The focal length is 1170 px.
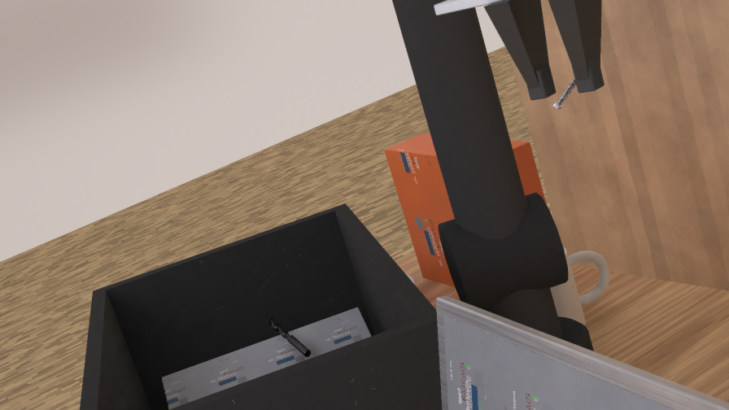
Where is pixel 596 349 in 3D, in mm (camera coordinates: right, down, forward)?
(214, 133, 1081)

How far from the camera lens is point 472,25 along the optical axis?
0.949 m

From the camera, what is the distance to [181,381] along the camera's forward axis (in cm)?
106.7

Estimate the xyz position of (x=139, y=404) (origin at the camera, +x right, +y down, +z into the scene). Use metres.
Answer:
(-0.207, 0.183, 1.076)

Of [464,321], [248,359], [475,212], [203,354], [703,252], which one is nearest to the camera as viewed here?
[464,321]

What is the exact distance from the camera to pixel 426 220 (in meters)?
1.338

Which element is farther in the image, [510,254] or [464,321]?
[510,254]

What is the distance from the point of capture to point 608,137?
58.60 inches

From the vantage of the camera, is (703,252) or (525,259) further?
(703,252)

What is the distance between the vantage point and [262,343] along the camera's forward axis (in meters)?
1.086

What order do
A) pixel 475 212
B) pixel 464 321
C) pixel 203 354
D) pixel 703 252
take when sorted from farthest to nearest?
pixel 703 252 → pixel 203 354 → pixel 475 212 → pixel 464 321

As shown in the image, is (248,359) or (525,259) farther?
(248,359)

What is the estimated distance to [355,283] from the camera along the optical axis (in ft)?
3.840

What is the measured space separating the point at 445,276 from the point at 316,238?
25.0cm

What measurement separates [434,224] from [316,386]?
21.76 inches

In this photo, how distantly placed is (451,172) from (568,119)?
591mm

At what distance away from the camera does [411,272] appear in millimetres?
1439

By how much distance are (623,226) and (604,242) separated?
51 mm

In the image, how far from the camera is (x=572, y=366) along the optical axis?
57.8 cm

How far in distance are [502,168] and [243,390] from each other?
318 millimetres

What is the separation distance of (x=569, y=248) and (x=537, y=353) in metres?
1.057

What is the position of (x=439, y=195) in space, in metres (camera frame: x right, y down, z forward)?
(0.083, -0.010, 1.289)

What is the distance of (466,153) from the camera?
972 mm
